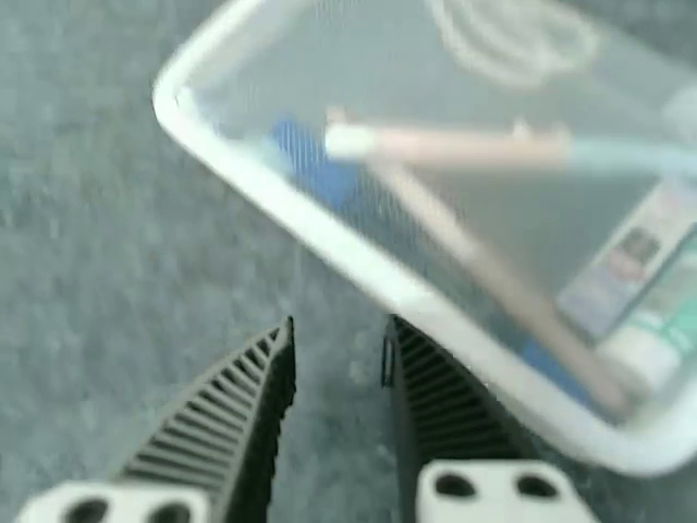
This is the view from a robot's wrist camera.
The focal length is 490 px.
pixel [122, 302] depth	18 centimeters
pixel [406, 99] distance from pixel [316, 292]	9 centimeters
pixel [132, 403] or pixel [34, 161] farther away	Pixel [34, 161]
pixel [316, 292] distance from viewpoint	17 centimeters
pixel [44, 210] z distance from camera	19 centimeters
